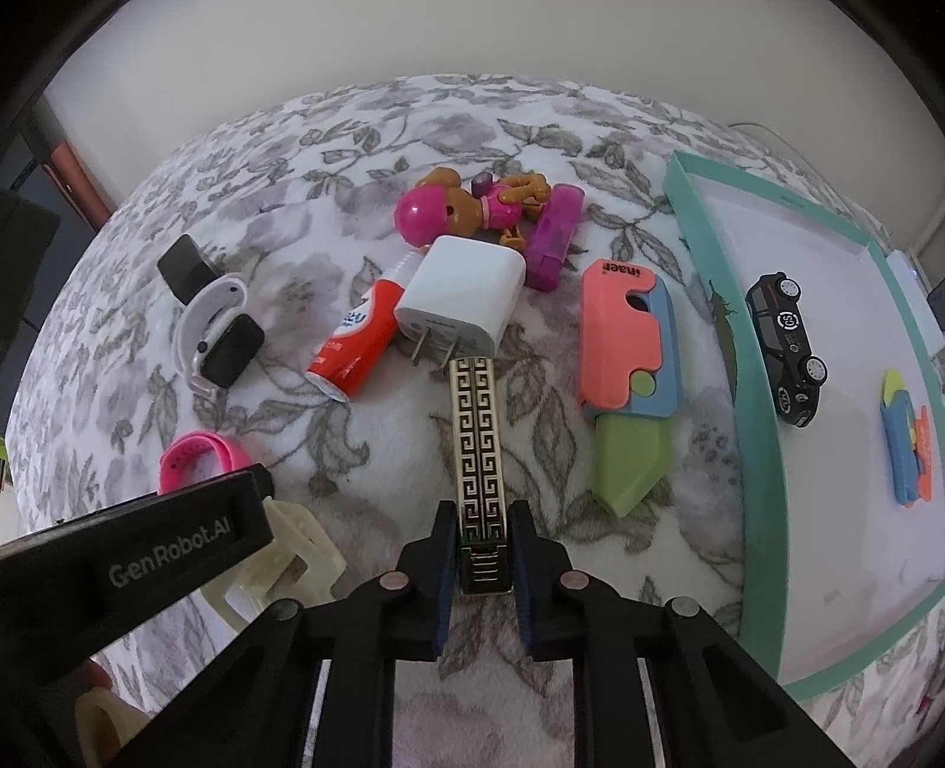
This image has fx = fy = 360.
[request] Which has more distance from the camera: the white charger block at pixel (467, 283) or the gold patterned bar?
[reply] the white charger block
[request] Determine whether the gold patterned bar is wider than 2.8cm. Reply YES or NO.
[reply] NO
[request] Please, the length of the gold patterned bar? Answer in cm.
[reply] 7.8cm
